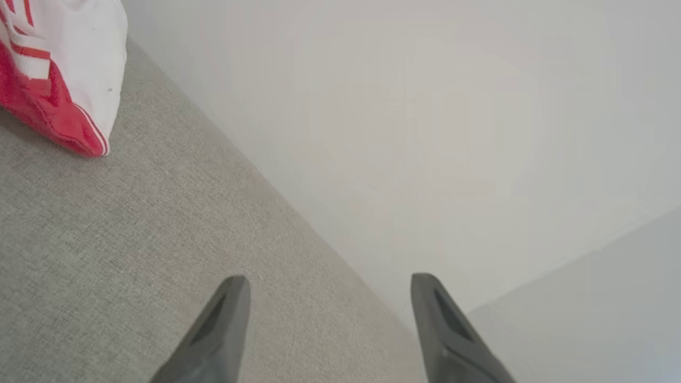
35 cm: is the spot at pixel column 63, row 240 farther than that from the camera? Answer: no
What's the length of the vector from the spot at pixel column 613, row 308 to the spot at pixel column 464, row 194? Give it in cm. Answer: 43.2 cm
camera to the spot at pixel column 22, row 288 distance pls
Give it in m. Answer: 0.155 m
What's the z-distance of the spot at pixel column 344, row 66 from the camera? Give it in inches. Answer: 21.8 in
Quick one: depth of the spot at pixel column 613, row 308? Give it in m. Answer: 0.793 m
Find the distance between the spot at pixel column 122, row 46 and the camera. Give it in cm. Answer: 26.4 cm
